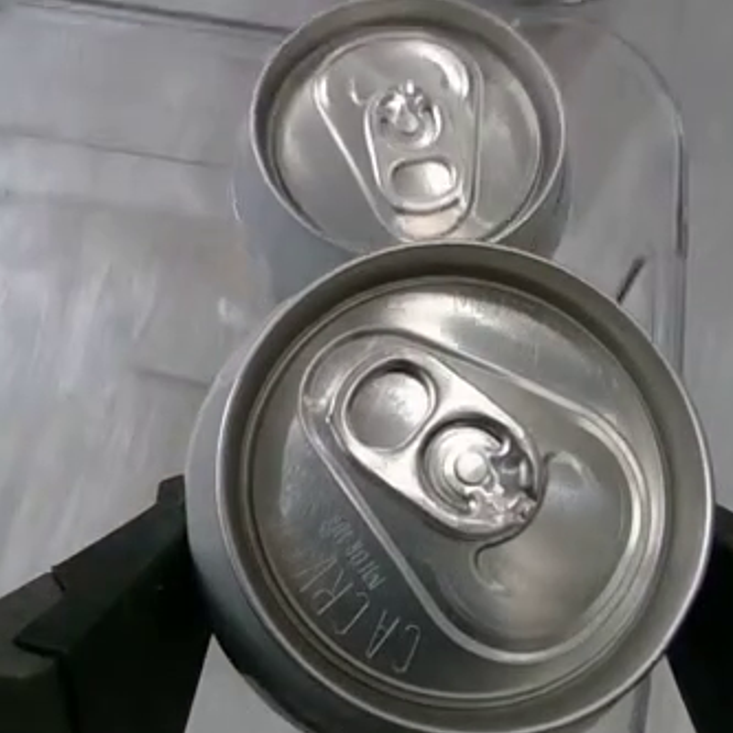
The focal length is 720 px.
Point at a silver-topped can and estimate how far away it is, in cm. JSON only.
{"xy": [450, 483], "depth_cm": 8.1}
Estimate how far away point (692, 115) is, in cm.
27.9
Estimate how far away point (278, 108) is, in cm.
11.9
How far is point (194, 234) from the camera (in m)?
0.261
